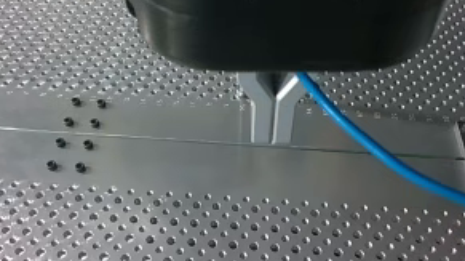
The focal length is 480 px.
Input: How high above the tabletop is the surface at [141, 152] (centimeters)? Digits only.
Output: 0.0
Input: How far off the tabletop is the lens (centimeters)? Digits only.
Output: 44.0
